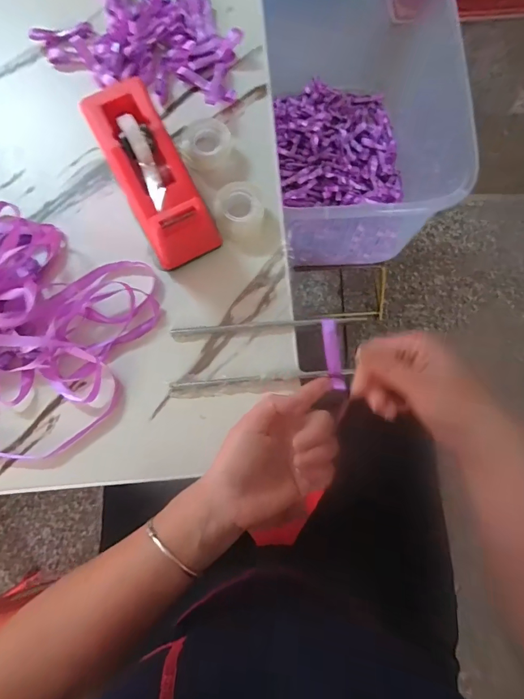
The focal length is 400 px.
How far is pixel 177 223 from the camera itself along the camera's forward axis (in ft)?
1.056

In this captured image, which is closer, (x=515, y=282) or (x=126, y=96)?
(x=126, y=96)

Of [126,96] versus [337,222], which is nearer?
[126,96]

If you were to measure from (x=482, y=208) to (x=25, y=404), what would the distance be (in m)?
1.377

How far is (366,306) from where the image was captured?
1.150 m

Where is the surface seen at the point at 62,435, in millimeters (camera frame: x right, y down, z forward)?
(-174, 75, 346)

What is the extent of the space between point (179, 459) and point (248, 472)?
0.081 metres

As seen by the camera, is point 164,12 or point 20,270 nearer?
point 20,270

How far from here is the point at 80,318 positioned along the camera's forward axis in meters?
0.364

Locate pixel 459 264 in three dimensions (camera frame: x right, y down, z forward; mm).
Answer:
(600, -259, 1205)

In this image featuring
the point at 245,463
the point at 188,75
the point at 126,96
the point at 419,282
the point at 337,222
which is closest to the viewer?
the point at 245,463

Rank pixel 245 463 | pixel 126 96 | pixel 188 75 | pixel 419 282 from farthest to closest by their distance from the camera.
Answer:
1. pixel 419 282
2. pixel 188 75
3. pixel 126 96
4. pixel 245 463

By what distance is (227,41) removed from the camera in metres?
0.421

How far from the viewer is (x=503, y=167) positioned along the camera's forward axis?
1267 millimetres

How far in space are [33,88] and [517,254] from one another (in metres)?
1.287

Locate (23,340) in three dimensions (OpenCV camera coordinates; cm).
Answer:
(-20.8, -0.8, 34.6)

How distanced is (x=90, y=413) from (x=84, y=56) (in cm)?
36.6

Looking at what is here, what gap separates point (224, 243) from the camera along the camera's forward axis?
387 mm

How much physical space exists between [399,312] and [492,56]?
3.341 ft

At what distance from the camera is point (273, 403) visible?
0.307 metres

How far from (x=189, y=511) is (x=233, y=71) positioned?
448 millimetres

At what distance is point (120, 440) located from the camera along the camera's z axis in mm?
345

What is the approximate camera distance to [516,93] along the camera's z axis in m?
1.346
